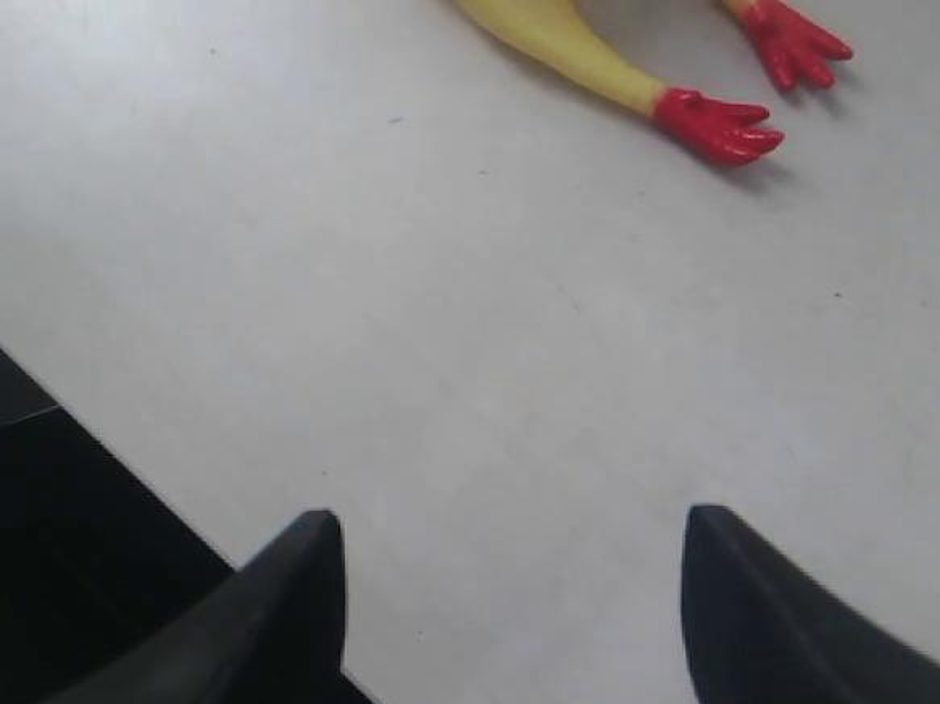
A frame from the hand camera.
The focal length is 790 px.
[request] from the fingertips, is the small chicken under 4 inches away
A) No B) Yes
[reply] A)
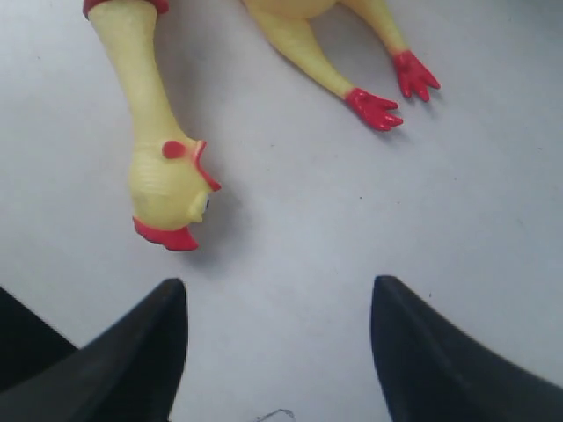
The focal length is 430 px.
[request] from the fingertips, is the small chicken located at (x=282, y=18) under 5 inches away
A) Yes B) No
[reply] B)
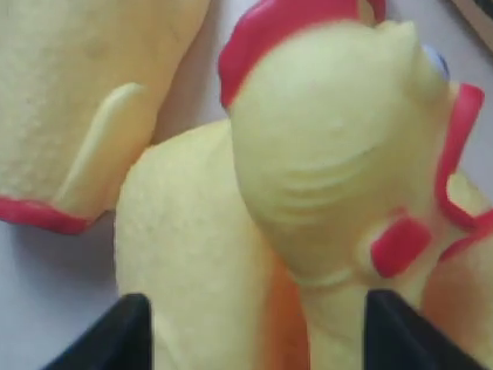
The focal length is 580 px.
[request] from the fingertips, is the small chicken located at (x=89, y=13) under 11 inches away
A) Yes B) No
[reply] A)
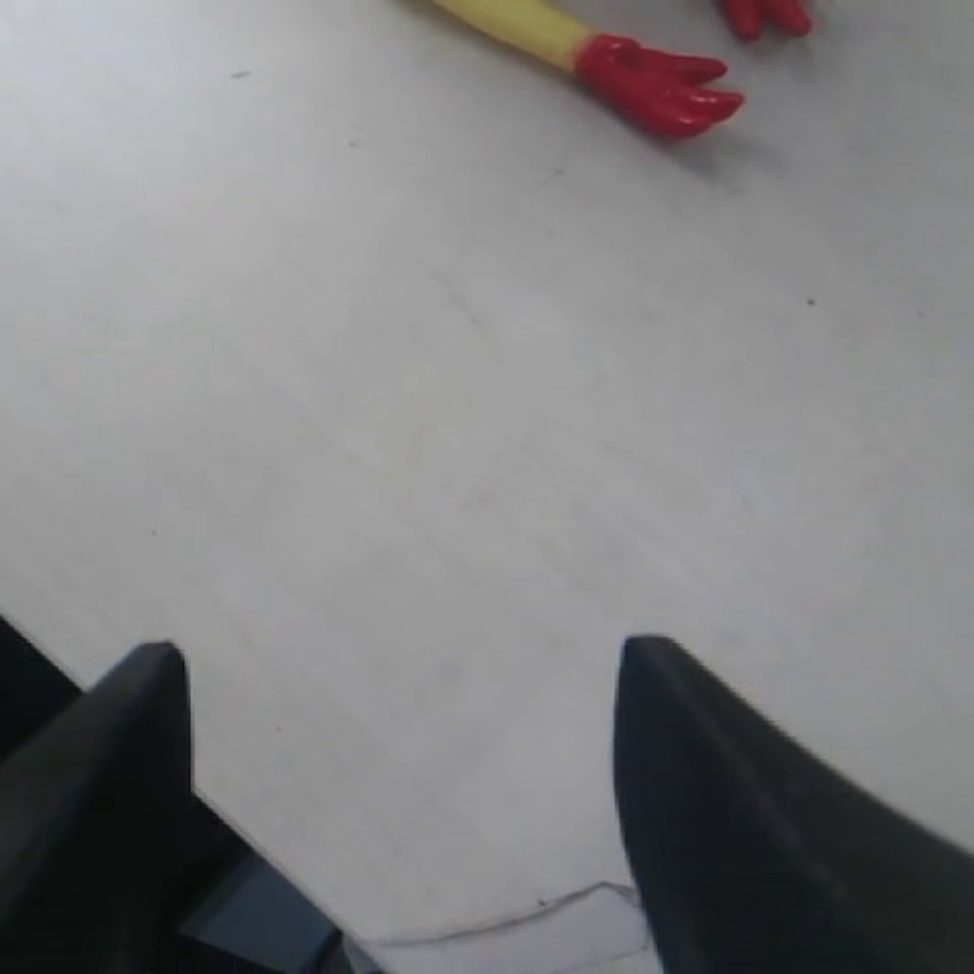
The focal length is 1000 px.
[request] from the fingertips, is the small chicken under 13 inches away
A) Yes B) No
[reply] A)
